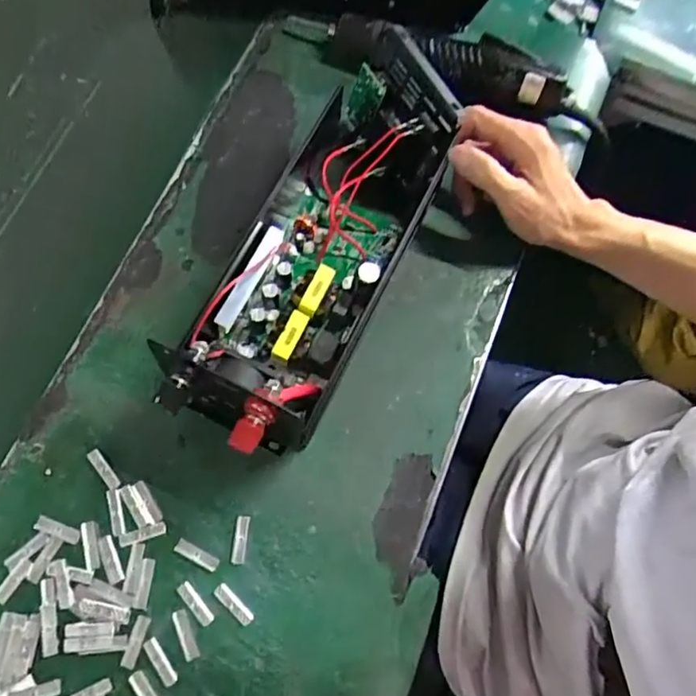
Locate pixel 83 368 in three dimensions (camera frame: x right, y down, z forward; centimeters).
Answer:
(-19.0, 1.5, 40.9)

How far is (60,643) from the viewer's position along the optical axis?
1.174ft

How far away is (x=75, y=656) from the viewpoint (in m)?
0.356

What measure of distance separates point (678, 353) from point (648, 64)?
28.35 inches

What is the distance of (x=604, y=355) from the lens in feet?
3.967

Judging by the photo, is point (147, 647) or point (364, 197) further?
point (364, 197)

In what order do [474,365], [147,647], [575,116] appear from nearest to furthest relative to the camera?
[147,647]
[474,365]
[575,116]

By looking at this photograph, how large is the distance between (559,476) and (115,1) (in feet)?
1.791

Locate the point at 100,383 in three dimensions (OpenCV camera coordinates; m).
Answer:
(-0.177, 0.026, 0.407)

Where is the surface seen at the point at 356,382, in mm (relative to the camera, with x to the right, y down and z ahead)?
(6, 26, 419)

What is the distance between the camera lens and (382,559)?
1.265 ft

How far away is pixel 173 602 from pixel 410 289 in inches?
10.92

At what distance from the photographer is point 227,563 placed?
1.244 ft

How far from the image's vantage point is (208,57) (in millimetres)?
551

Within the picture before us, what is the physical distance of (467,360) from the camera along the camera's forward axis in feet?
1.419

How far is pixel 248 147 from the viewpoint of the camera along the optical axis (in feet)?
1.547

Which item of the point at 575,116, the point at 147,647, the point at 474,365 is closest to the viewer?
the point at 147,647

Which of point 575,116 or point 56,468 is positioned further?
point 575,116

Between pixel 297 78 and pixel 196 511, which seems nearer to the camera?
pixel 196 511

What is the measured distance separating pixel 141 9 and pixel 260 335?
12.28 inches

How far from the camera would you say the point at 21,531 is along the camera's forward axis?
37.6 centimetres

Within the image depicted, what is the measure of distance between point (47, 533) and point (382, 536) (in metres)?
0.223

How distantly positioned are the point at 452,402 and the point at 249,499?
0.161 m
